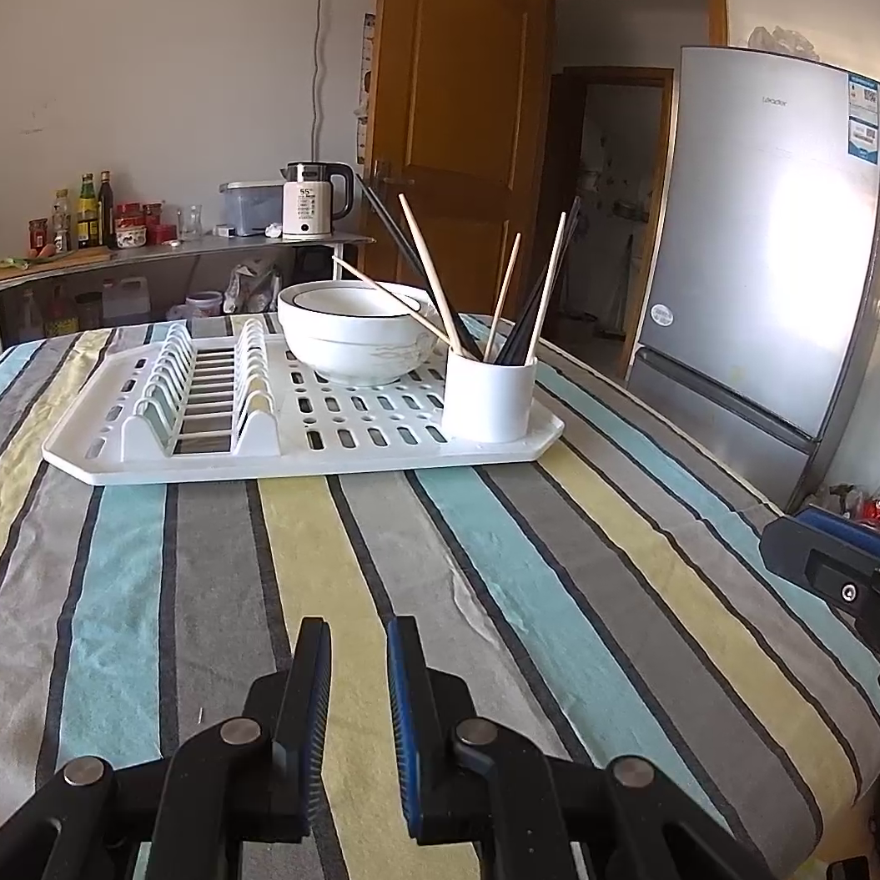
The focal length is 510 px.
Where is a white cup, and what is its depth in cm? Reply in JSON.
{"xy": [487, 399], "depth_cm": 35.3}
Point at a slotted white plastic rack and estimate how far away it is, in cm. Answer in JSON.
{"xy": [172, 410], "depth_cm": 37.6}
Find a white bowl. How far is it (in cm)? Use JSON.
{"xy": [344, 328], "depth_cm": 39.2}
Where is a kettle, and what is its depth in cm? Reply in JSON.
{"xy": [307, 192], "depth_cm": 125.4}
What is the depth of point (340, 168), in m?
1.260
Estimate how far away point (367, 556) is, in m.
0.273
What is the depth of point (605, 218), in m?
3.140
